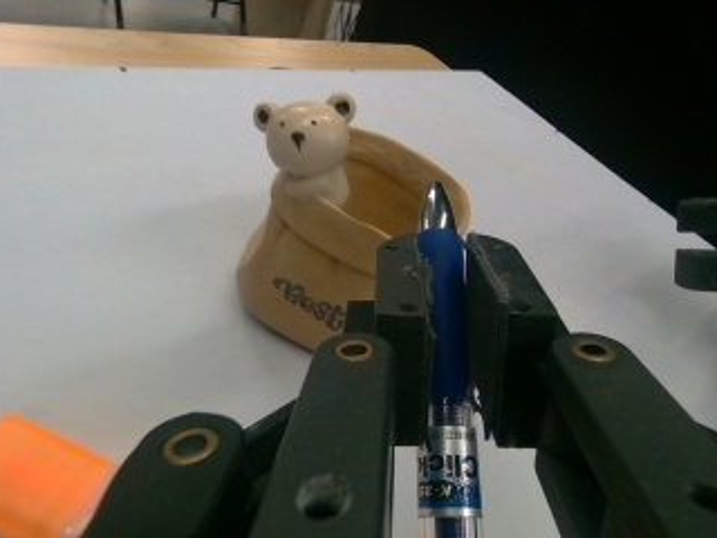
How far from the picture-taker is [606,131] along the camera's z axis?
105.6 cm

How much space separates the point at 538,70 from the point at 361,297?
1156 millimetres

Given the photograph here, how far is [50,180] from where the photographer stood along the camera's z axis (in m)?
0.248

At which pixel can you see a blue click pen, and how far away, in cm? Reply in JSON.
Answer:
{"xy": [444, 337], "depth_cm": 9.1}

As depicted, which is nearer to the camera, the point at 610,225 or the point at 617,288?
the point at 617,288

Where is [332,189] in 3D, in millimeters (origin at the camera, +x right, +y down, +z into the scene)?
(-9, -28, 173)

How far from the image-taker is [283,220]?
0.185 meters

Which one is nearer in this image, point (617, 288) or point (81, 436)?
point (81, 436)

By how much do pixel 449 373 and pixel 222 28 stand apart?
2330 mm

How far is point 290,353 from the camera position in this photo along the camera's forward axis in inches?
8.51

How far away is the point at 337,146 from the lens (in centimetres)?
16.3

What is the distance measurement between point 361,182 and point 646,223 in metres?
0.328

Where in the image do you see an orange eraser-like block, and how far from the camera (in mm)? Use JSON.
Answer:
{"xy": [19, 471], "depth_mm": 141}

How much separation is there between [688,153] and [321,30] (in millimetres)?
1281

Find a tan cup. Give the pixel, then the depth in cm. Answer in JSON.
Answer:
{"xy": [355, 254], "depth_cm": 17.5}

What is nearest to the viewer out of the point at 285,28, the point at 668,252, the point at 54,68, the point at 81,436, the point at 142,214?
the point at 81,436

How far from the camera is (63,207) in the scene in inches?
9.38

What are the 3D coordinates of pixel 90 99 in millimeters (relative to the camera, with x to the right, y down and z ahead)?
(-161, -102, 304)

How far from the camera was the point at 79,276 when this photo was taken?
0.700 feet

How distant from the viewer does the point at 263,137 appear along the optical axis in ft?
1.091
